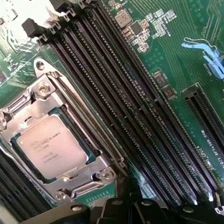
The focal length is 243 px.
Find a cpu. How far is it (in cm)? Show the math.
Position in the image: (53, 146)
Endpoints: (34, 124), (68, 170)
Size in pixels = sqrt((68 - 34)**2 + (170 - 124)**2) = 57 px
Real size ~ 4.0 cm
Depth = focal length * real size / size in pixels = 243 * 4.0 / 57 = 17.1 cm
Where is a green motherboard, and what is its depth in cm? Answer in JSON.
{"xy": [169, 24], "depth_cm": 12.2}
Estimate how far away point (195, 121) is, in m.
0.14
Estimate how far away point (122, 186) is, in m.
0.14
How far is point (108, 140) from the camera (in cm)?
15.6
